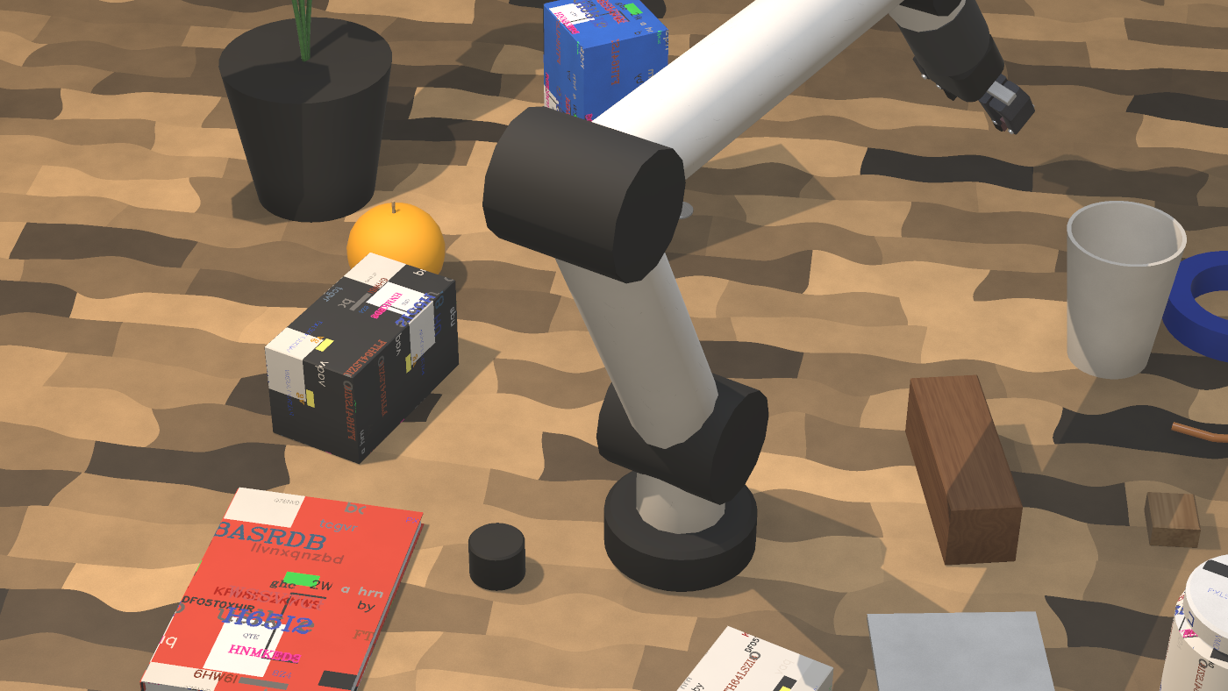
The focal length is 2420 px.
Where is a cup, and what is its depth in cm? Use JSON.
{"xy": [1117, 292], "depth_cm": 169.5}
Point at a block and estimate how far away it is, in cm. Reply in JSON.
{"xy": [1172, 520], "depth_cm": 159.7}
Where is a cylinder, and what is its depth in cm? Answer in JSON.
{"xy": [496, 556], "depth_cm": 155.0}
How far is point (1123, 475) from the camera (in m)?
1.663
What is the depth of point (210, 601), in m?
1.541
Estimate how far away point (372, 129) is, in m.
1.879
